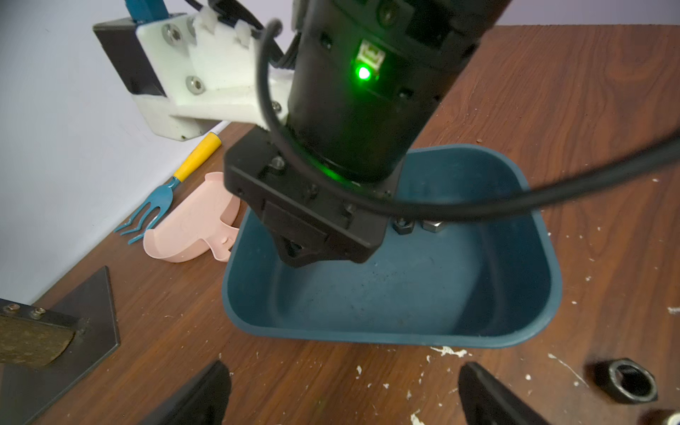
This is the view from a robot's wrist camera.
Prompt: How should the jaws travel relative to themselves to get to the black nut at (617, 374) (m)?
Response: Right: 0.187 metres; down: 0.064 metres; forward: 0.040 metres.

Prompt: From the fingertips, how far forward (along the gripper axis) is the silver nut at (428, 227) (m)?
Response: 0.163 metres.

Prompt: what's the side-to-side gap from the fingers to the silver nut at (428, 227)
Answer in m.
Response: Right: 0.093 metres.

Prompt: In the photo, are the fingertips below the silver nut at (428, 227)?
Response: Yes.

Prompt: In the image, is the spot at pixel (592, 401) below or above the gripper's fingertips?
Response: Below.

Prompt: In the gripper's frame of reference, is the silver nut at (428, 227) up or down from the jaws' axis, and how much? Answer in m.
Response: Down: 0.023 metres.

